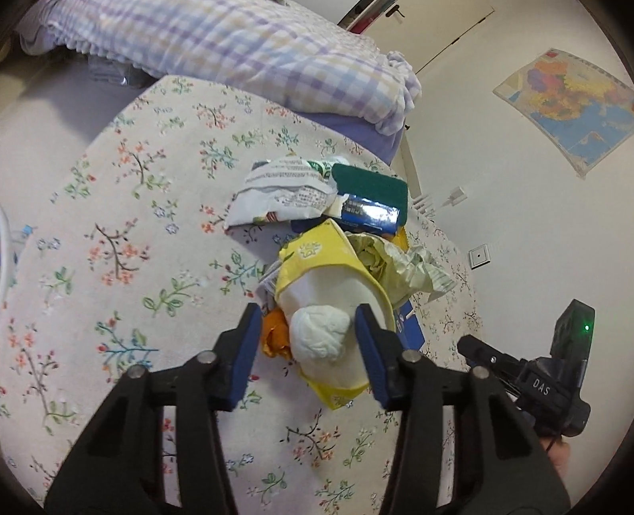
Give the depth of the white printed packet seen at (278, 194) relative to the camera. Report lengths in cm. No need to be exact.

Around 19 centimeters.

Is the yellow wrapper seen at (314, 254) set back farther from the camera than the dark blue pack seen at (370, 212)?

No.

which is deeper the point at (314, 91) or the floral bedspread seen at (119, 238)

The point at (314, 91).

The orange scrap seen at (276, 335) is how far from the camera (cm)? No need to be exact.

Around 16 centimeters.

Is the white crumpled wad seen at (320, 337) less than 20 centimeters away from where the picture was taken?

Yes.

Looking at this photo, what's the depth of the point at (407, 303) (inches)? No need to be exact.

Around 11 inches.

